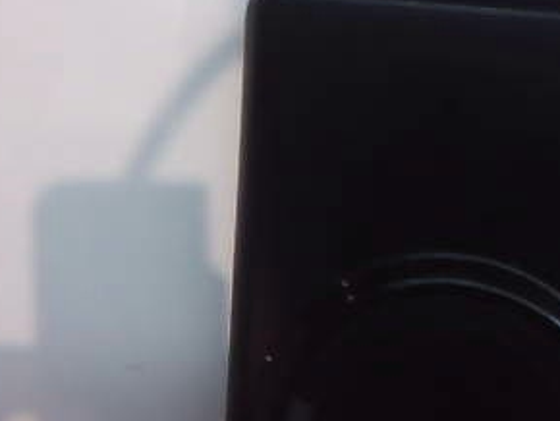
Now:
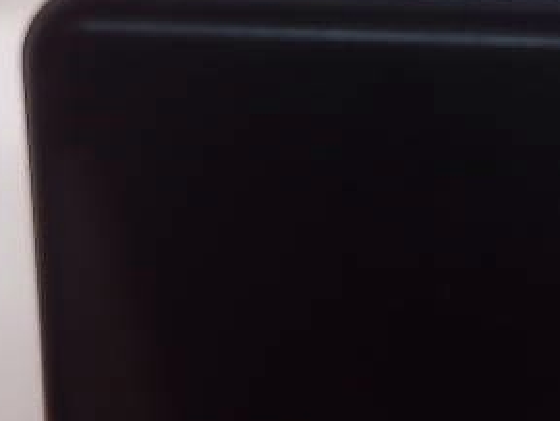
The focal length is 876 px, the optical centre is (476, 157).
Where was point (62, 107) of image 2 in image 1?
on the gripper
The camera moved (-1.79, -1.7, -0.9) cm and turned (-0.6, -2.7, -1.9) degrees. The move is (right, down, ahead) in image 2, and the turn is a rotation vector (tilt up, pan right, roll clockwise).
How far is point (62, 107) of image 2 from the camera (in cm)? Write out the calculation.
Same point in image 1: it moves with the camera, so can't triangulate
Estimated depth: about 8.1 cm
